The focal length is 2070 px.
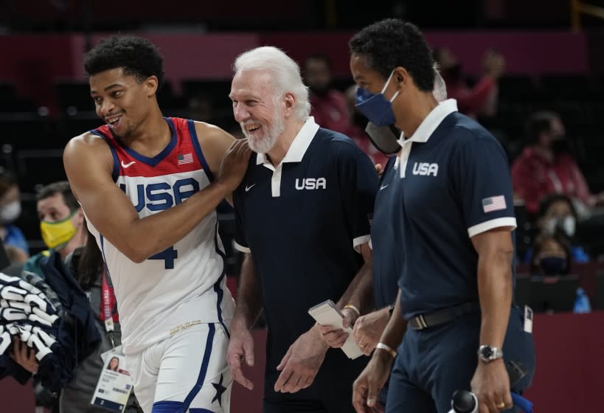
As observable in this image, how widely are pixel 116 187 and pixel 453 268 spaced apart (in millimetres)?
1877

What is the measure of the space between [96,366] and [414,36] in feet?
14.3

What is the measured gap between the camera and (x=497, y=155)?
5973 mm

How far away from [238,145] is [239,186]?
211 millimetres

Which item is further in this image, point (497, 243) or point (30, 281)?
point (30, 281)

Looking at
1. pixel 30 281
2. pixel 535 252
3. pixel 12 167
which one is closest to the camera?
pixel 30 281

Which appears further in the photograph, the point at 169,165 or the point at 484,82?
the point at 484,82

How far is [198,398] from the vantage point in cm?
754

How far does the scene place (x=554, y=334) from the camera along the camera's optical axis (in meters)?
11.1

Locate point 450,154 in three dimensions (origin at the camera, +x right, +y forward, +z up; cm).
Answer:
(43, 606, 15)

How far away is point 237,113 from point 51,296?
8.59ft

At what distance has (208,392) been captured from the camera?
25.0 feet

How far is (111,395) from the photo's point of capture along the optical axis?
32.1 feet

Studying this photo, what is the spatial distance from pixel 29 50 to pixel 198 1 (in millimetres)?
6623

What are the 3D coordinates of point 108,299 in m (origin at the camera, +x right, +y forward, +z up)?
(-0.96, 10.22, -0.46)

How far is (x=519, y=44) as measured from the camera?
3075 centimetres

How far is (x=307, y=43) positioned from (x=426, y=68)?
868 inches

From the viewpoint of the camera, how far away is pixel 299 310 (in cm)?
773

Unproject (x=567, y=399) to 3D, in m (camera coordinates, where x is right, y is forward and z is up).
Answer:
(1.42, 11.06, -1.03)

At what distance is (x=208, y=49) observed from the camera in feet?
90.8

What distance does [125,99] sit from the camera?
7828 mm

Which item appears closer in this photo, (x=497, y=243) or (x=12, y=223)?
(x=497, y=243)

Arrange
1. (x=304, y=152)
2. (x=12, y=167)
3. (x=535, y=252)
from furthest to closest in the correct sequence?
(x=12, y=167) → (x=535, y=252) → (x=304, y=152)
